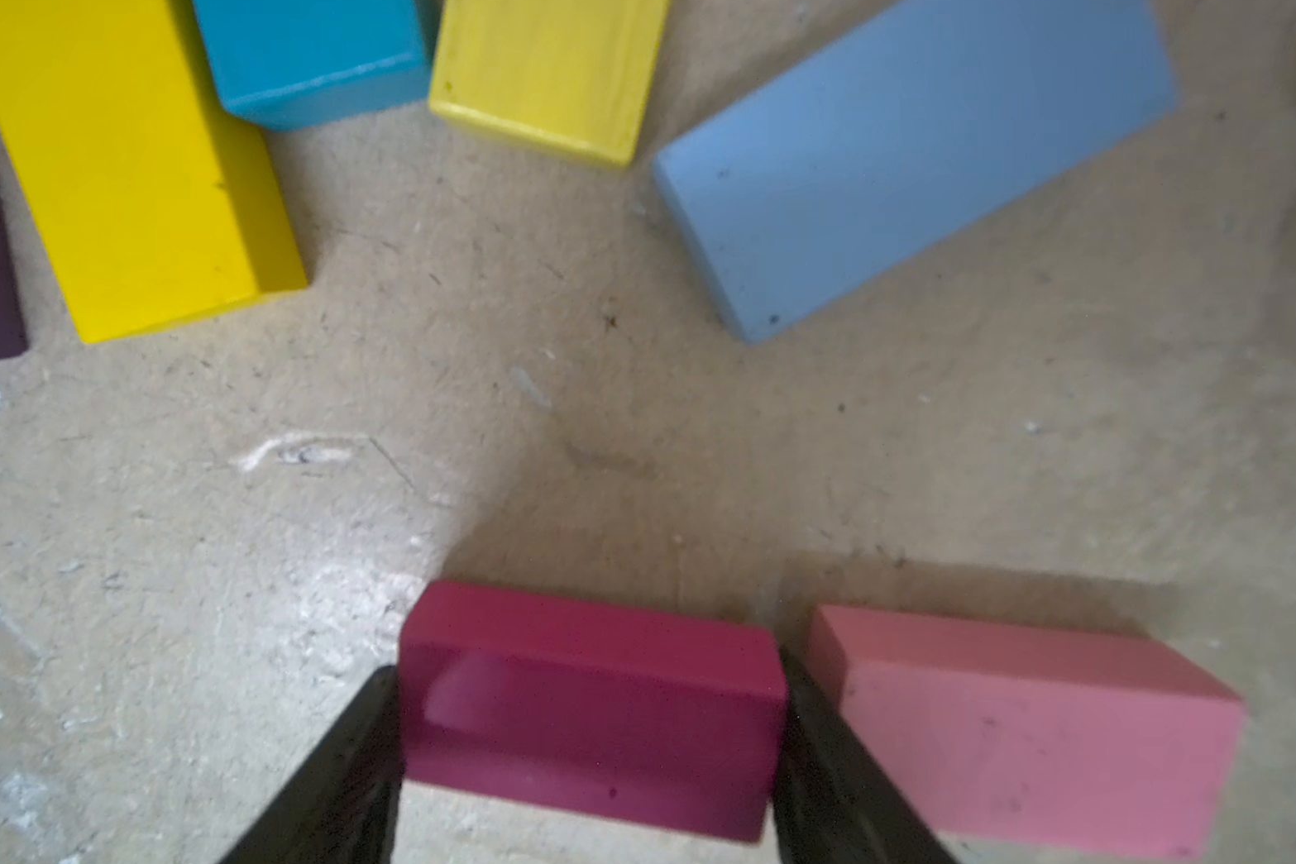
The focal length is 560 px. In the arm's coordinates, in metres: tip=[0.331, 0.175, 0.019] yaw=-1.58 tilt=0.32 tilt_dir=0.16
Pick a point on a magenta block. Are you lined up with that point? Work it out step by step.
Magenta block: pixel (590, 708)
Where the gripper would land: (579, 694)
Offset right in the picture ≈ 0.002 m
Offset up in the picture ≈ 0.005 m (measured in the arm's xy plane; from this camera angle, the point appears below the landing spot)
Picture right, in the arm's axes = (cos(yaw), sin(yaw)) = (cos(-1.58), sin(-1.58)) = (-0.009, -1.000)
Picture up, in the arm's axes = (-sin(yaw), cos(yaw)) = (1.000, -0.009)
Move = offset right × picture right + offset up × picture up = 0.002 × (-0.009, -1.000) + 0.005 × (1.000, -0.009) = (0.005, -0.002) m
New position = tip + move = (0.331, 0.175) + (0.005, -0.002) = (0.336, 0.173) m
Distance to move = √(0.005² + (-0.002)²) = 0.005 m
Lined up (within 0.02 m)? 0.005 < 0.02, so yes
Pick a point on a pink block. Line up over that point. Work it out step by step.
Pink block: pixel (1023, 732)
Where the gripper would land: (579, 694)
Offset right in the picture ≈ 0.070 m
Offset up in the picture ≈ 0.001 m
Picture right, in the arm's axes = (cos(yaw), sin(yaw)) = (cos(-1.58), sin(-1.58)) = (-0.009, -1.000)
Picture up, in the arm's axes = (-sin(yaw), cos(yaw)) = (1.000, -0.009)
Move = offset right × picture right + offset up × picture up = 0.070 × (-0.009, -1.000) + 0.001 × (1.000, -0.009) = (0.000, -0.070) m
New position = tip + move = (0.331, 0.175) + (0.000, -0.070) = (0.331, 0.105) m
Distance to move = √(0.000² + (-0.070)²) = 0.070 m
Lined up already (within 0.02 m)? 0.070 ≥ 0.02, so no
